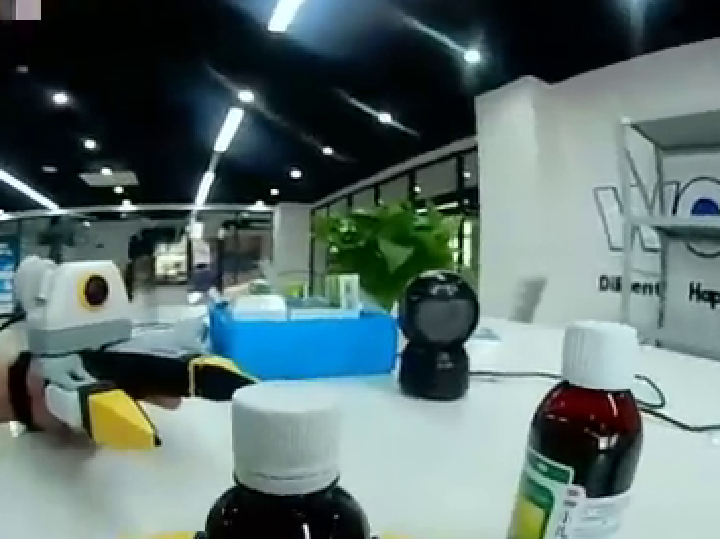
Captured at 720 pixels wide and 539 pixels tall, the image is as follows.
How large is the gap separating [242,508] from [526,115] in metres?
3.45

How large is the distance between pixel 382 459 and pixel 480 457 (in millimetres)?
76

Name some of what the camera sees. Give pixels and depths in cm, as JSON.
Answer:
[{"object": "green label", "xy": [541, 524], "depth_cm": 12.0}, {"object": "white cap", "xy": [288, 441], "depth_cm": 8.1}]

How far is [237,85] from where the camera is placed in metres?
3.68

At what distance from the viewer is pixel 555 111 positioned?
2956mm

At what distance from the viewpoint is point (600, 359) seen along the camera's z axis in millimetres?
126

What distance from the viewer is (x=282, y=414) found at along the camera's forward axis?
81mm

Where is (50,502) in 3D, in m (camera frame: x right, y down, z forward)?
(-0.179, 0.131, 0.163)

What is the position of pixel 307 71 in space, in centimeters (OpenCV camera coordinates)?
(-41.4, -183.8, 351.1)

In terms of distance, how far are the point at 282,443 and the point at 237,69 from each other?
3.94 metres

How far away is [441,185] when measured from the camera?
16.297ft

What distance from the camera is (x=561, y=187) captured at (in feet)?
9.64

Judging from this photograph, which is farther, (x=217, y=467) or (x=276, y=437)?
(x=217, y=467)

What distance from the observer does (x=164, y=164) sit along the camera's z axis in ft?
17.84

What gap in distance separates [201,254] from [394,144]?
314.8 cm

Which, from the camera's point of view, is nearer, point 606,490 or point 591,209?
point 606,490

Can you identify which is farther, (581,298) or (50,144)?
(50,144)

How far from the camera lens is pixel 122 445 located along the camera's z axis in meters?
0.17
